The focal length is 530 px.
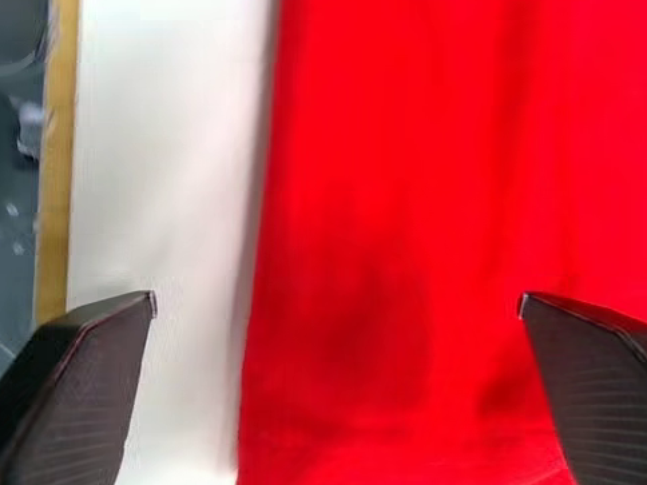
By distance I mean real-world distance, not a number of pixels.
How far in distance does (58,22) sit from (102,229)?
0.043 m

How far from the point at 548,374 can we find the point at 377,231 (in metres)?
0.045

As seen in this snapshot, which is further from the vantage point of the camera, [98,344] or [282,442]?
[282,442]

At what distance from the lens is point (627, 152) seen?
138mm

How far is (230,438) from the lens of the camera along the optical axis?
0.112m

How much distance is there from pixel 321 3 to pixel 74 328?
0.282 feet

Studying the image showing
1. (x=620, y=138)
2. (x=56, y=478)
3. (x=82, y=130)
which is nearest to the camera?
(x=56, y=478)

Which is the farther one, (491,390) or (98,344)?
(491,390)

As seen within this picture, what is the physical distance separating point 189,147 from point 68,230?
0.030 m

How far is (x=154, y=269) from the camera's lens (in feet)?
0.355

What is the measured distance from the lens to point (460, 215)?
0.403 feet

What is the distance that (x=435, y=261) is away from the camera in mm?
121

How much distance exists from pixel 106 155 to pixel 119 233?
0.053 ft

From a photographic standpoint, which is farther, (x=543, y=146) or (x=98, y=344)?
(x=543, y=146)

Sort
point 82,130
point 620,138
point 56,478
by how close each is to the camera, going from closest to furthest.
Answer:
1. point 56,478
2. point 82,130
3. point 620,138

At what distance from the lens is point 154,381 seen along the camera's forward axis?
107 millimetres

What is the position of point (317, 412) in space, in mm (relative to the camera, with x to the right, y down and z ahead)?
(-1, 37, 113)

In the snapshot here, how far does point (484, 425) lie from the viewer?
122 millimetres

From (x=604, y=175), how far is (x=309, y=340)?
87 mm

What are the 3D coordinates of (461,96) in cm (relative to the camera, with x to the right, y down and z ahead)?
(3.3, -3.4, 12.5)

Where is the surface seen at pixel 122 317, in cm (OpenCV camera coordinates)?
(-3.4, 1.3, 8.8)

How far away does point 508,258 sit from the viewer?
12.5 centimetres

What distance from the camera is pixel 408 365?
11.8cm
